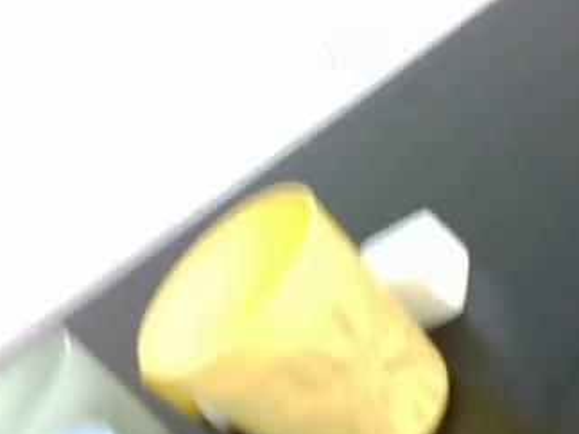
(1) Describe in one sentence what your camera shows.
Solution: A blurry, tilted view shows a yellow cup and a small white angular object on a dark surface, with part of a pale greenish-grey cup-like object in the lower left corner and a bright white area beyond.
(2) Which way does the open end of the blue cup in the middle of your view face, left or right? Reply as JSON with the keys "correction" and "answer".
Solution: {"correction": "The cup in the middle is yellow, not blue.", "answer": "left"}
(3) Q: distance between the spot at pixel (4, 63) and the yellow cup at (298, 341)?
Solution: Just about 36.4 cm.
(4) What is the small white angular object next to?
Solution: It is next to the yellow cup.
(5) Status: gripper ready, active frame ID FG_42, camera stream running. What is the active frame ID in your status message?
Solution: FG_42
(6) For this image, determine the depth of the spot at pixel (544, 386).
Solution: It's 32.6 cm away.
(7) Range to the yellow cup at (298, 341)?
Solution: Somewhere near 32.6 cm.
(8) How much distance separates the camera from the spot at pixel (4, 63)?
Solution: 62.8 cm, roughly.
